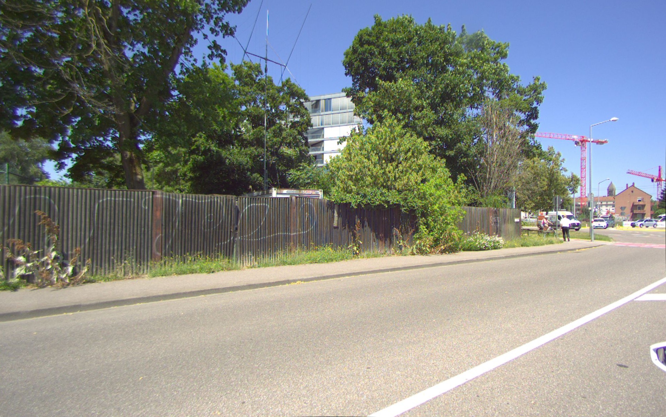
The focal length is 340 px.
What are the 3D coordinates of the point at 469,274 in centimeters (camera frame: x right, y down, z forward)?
(353, 161, 898)

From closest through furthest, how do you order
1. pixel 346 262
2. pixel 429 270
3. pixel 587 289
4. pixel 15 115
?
1. pixel 587 289
2. pixel 429 270
3. pixel 346 262
4. pixel 15 115

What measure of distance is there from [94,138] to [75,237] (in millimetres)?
12152

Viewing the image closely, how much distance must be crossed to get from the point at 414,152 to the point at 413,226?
4663 mm

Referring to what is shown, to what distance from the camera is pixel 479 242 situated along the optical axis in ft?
52.3

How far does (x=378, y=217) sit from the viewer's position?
44.1ft

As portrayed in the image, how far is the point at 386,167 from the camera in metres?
16.4

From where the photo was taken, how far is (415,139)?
1750 centimetres

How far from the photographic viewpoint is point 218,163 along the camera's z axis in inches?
1172

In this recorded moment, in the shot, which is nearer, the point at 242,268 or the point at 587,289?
the point at 587,289

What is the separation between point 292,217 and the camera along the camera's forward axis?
11102 millimetres

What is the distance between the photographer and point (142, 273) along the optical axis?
8.42 m

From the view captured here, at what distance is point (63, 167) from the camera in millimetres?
17557

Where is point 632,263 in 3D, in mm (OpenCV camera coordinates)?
(9915, 1677, 11390)

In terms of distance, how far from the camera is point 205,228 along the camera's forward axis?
30.8 feet

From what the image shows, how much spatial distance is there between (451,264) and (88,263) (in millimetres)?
9880

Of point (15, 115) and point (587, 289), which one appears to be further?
point (15, 115)

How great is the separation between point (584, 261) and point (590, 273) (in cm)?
319

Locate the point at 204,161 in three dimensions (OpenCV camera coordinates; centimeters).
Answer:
(-1036, -378, 2705)

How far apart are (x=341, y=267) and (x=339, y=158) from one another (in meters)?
9.19

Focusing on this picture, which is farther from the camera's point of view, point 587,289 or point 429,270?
point 429,270

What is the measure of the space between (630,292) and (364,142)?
39.2 ft

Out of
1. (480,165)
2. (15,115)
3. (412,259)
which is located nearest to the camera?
(412,259)
